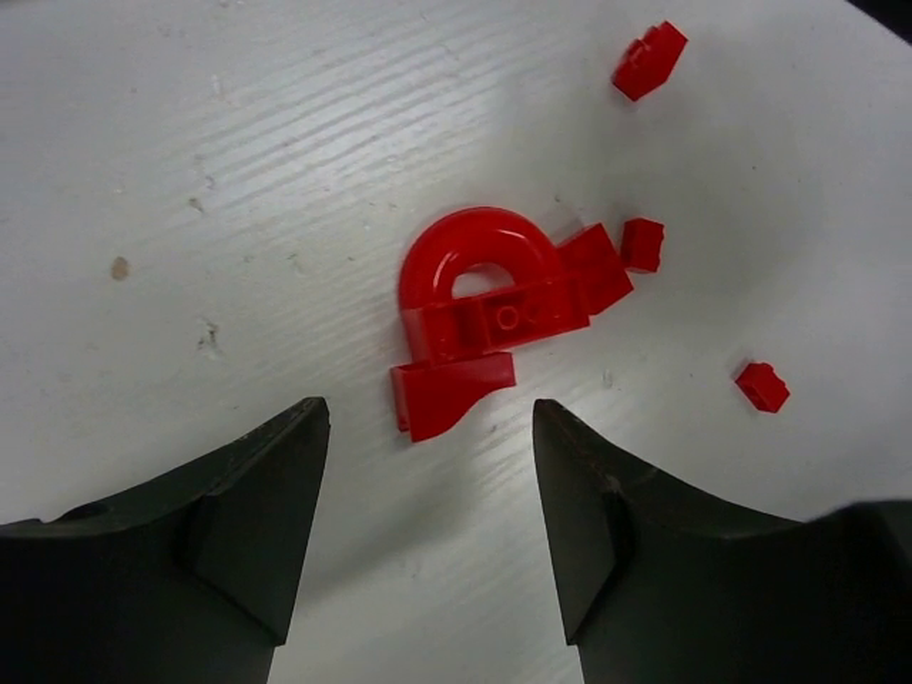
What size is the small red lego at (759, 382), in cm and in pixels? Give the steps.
Physical span ≈ 1.8 cm
Endpoints: (745, 369), (782, 405)
Span in the image = √((782 - 745)² + (405 - 369)²) = 52 px
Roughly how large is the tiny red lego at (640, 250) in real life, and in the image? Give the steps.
Physical span ≈ 1.7 cm
Endpoints: (638, 272), (645, 218)
Span in the image = √((645 - 638)² + (272 - 218)²) = 54 px
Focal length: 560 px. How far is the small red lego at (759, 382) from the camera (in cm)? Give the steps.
Depth = focal length × physical span / span in the image = 560 × 1.8 / 52 = 19.4 cm
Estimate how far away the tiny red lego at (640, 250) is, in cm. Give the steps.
Depth = focal length × physical span / span in the image = 560 × 1.7 / 54 = 17.6 cm
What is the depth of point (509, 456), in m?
0.173
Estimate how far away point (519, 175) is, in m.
0.169
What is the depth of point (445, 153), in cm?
16.2
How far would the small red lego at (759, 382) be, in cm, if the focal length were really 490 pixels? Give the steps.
Depth = focal length × physical span / span in the image = 490 × 1.8 / 52 = 17.0 cm
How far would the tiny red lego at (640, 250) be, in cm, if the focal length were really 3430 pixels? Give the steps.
Depth = focal length × physical span / span in the image = 3430 × 1.7 / 54 = 108.0 cm
